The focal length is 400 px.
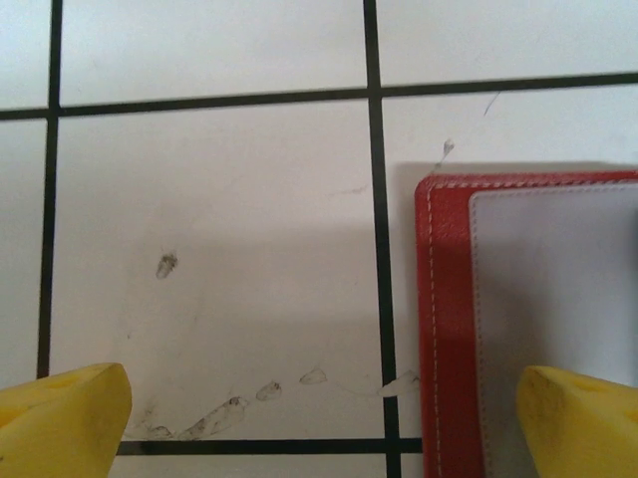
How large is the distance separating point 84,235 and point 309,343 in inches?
2.93

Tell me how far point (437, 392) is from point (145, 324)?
84 mm

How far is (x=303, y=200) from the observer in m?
0.114

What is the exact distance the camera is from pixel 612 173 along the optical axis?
109 mm

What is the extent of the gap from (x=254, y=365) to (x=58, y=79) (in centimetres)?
10.8

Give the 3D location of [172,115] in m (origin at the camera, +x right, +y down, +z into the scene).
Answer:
(-0.044, -0.039, 0.120)

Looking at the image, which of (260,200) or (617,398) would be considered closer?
(617,398)

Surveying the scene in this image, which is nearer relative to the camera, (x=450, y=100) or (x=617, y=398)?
(x=617, y=398)

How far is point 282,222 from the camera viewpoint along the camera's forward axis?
11.4 cm

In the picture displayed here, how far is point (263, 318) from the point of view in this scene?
0.112m

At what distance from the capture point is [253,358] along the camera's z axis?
4.36 inches

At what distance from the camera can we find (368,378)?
0.355 feet

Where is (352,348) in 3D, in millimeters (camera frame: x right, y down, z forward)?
(10, 30, 109)

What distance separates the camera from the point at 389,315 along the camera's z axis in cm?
11.0

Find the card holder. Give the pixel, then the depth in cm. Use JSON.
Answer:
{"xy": [449, 330], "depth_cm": 10.6}

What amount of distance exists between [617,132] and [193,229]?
4.91 inches

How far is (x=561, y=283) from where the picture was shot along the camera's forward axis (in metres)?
0.107
